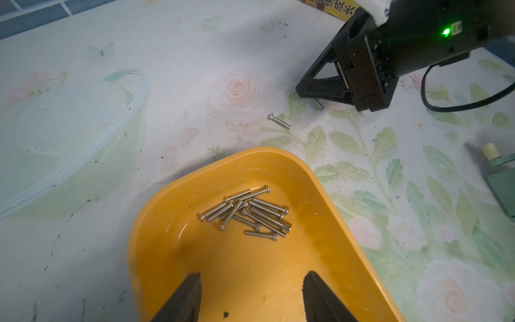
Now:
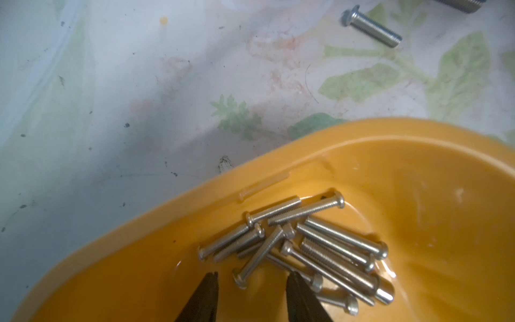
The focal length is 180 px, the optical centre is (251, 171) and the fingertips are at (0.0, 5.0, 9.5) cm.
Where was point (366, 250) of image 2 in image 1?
[280, 210]
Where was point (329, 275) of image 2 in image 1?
[263, 223]
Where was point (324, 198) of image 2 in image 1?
[261, 189]
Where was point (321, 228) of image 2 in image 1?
[260, 202]
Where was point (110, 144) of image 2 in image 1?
[151, 166]
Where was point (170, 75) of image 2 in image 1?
[188, 135]
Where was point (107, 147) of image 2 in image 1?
[149, 168]
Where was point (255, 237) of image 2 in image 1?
[229, 207]
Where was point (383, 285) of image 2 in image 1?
[287, 224]
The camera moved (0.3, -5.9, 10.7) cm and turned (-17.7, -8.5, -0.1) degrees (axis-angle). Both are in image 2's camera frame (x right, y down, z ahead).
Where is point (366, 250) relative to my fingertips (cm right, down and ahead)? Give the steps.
In image 1: (280, 210)
Lens distortion: small
Without the rotation = (280, 210) rotated by (17.7, 8.5, 0.1) degrees = (308, 154)
Disparity in y = 154 - 250 = -96 px
Pixels from centre = 154 - 171 = -17 px
Depth = (focal length * move down - pixels from centre * move ahead) / disparity = (180 * (-5.9) - (-17) * 10.7) / (-96) = (-1062 - (-181.9)) / (-96) = -880.1 / (-96) = 9.2 cm
Right of the camera: about 5.8 cm
Down from the camera: about 3.7 cm
From the fingertips = (right, down, depth) - fingertips = (5.8, 3.7, 9.2) - (0.0, 5.0, 9.5) = (5.8, -1.3, -0.3) cm
If I closed now, would that point be between the fingertips? no
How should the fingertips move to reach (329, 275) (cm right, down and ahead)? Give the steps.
In image 1: (263, 223)
Lens distortion: small
Without the rotation = (263, 223) rotated by (17.7, 8.5, 0.1) degrees = (289, 166)
Disparity in y = 166 - 275 = -109 px
Pixels from centre = 166 - 171 = -5 px
Depth = (focal length * move down - pixels from centre * move ahead) / disparity = (180 * (-5.9) - (-5) * 10.7) / (-109) = (-1062 - (-53.5)) / (-109) = -1008.5 / (-109) = 9.3 cm
Right of the camera: about 4.0 cm
Down from the camera: about 5.0 cm
From the fingertips = (right, down, depth) - fingertips = (4.0, 5.0, 9.3) - (0.0, 5.0, 9.5) = (4.0, 0.0, -0.2) cm
If I closed now, would that point be between the fingertips? maybe
